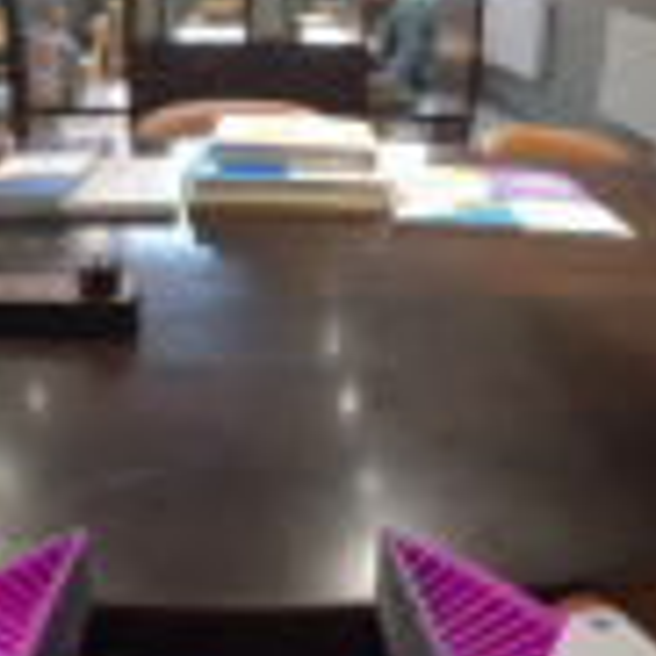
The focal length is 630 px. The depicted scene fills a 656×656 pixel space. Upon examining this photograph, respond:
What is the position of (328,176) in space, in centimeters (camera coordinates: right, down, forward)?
(0.4, -21.2, 87.2)

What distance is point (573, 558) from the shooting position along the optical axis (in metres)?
0.403

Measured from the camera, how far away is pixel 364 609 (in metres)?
0.367

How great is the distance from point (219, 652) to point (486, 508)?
21.3 centimetres

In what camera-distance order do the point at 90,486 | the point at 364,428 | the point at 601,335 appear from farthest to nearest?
1. the point at 601,335
2. the point at 364,428
3. the point at 90,486

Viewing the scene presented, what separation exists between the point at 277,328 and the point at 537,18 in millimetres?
4976

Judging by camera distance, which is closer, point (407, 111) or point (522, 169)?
point (522, 169)

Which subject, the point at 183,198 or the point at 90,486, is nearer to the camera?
the point at 90,486

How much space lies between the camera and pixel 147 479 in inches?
17.15

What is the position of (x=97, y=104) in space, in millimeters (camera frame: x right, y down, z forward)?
(-784, -780, 1992)

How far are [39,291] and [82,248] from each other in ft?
0.583

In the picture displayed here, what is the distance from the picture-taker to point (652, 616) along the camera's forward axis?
0.401 metres

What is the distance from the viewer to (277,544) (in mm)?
401

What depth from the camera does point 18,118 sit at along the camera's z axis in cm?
188.6

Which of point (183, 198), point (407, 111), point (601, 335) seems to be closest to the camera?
point (601, 335)

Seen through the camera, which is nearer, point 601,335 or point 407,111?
point 601,335

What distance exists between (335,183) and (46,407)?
52.8cm

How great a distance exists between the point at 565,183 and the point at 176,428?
0.886 meters

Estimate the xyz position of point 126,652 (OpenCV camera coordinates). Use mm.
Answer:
(-121, 211, 352)

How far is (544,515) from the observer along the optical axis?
438 mm

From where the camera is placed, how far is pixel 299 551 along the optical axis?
39.7 centimetres

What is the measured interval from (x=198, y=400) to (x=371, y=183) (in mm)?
475

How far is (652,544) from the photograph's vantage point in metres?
0.413
